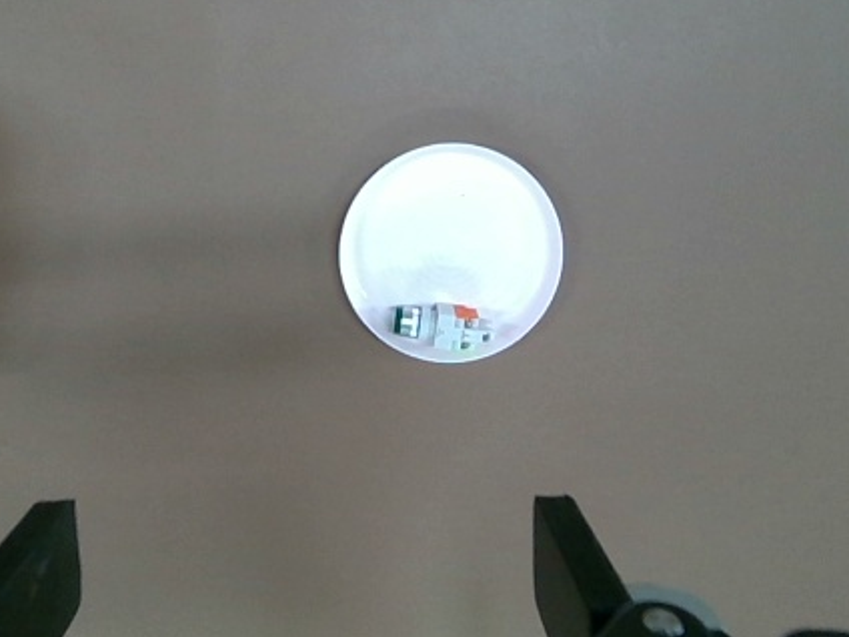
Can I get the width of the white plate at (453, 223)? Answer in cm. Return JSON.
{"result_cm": 18.5}
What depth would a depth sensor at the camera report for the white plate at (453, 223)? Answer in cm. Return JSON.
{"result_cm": 65.5}
